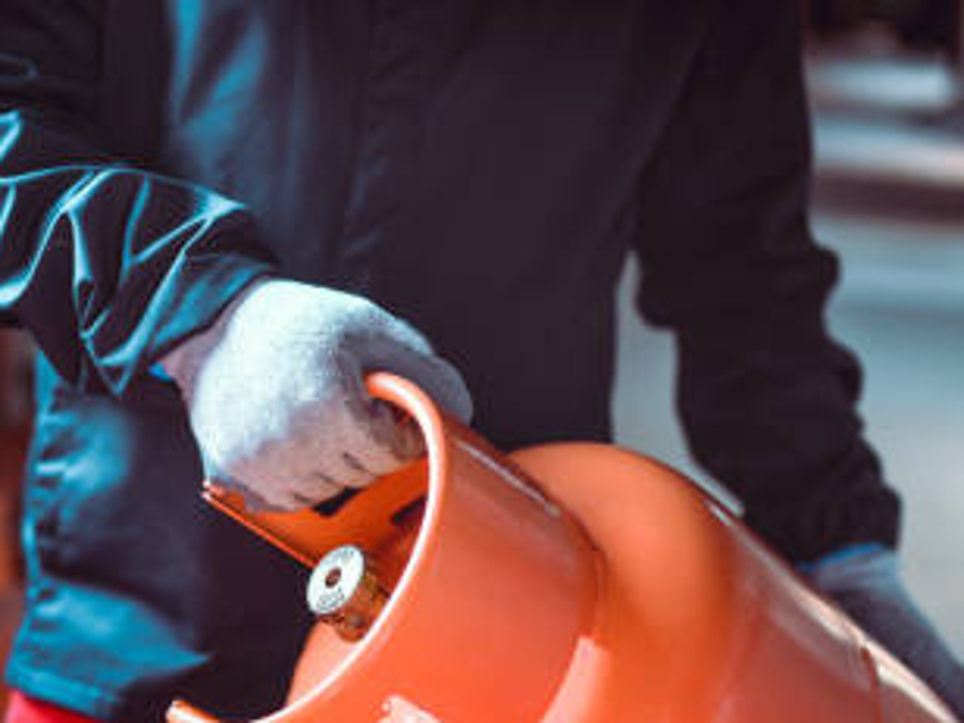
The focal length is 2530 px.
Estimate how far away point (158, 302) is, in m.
1.386
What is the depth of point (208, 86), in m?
1.514
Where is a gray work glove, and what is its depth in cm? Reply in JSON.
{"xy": [305, 392], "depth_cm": 131.0}
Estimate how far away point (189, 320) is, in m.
1.378
